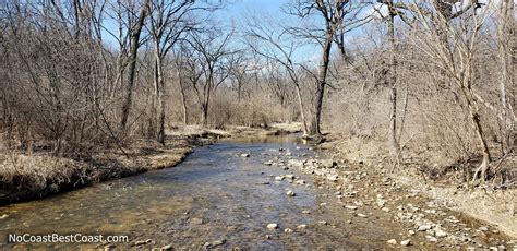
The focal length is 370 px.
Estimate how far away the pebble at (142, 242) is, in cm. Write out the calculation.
Opposite edges: (133, 243), (151, 240)
True size ~ 29.7 cm
Size in pixels = sqrt((151 - 133)**2 + (243 - 240)**2) = 18 px
Depth = focal length * true size / size in pixels = 370 * 29.7 / 18 = 610.5 cm
